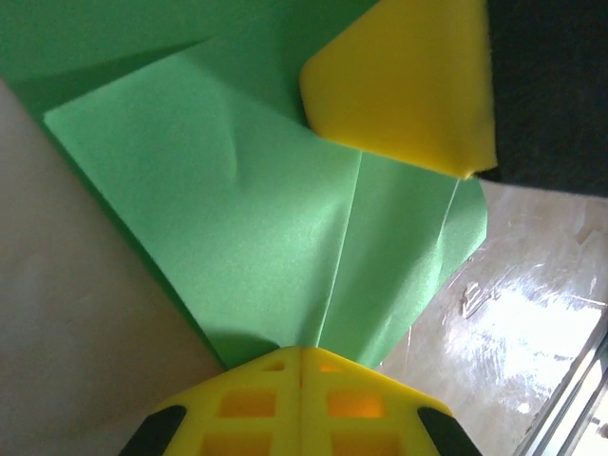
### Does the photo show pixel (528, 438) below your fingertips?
yes

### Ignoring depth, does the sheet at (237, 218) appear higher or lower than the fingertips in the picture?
higher

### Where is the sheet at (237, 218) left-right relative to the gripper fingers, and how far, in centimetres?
1.3 cm to the left

